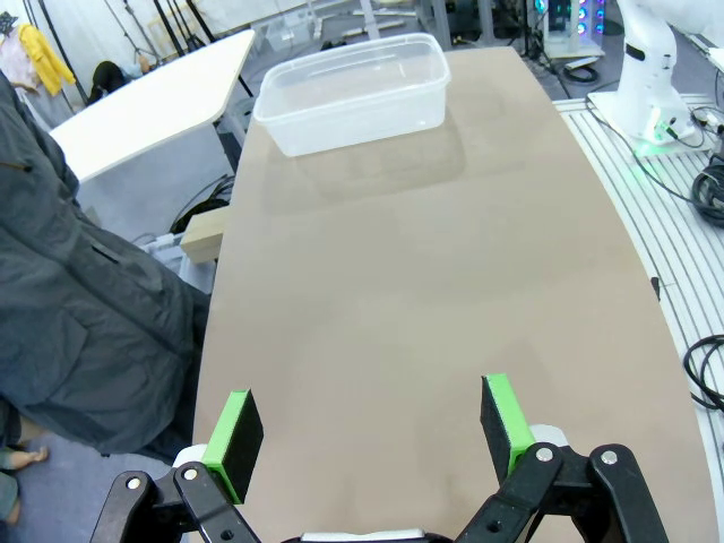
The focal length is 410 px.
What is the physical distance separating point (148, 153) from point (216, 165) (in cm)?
85.2

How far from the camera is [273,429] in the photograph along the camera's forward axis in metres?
0.451

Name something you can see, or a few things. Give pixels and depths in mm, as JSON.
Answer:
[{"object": "tub", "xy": [352, 113], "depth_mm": 617}]

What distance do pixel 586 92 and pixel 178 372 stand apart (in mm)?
2467

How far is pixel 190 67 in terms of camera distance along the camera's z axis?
3.819 ft

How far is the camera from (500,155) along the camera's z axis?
0.605 meters

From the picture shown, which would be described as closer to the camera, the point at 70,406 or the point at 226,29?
the point at 70,406

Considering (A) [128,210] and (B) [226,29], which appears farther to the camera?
(B) [226,29]

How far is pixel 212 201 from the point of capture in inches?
83.22

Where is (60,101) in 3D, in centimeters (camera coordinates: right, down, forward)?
(-288.0, -167.7, 286.1)

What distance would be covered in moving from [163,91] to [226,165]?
1261 millimetres

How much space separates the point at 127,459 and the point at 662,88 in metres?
2.200

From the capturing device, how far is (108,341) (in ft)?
1.613

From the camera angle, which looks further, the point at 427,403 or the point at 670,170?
the point at 670,170

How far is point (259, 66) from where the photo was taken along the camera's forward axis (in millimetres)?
2978

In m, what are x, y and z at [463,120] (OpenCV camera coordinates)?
(0.171, -0.275, 0.668)

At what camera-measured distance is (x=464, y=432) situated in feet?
1.321

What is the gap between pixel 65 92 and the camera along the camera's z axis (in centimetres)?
292.9
